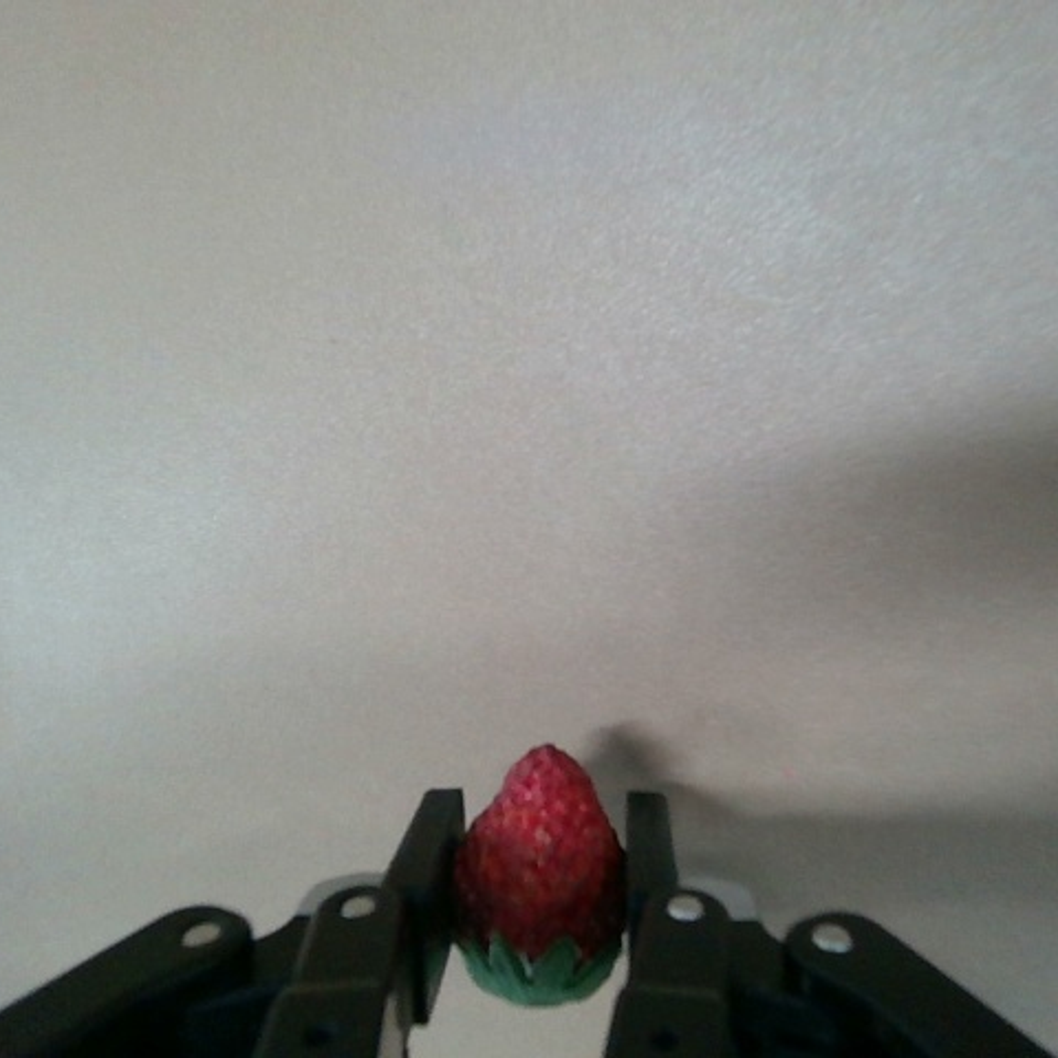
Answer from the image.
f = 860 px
What gripper opening do I need for the strawberry in mm? 26 mm.
how long is the strawberry actually, not in the image
In mm, please. 38 mm.
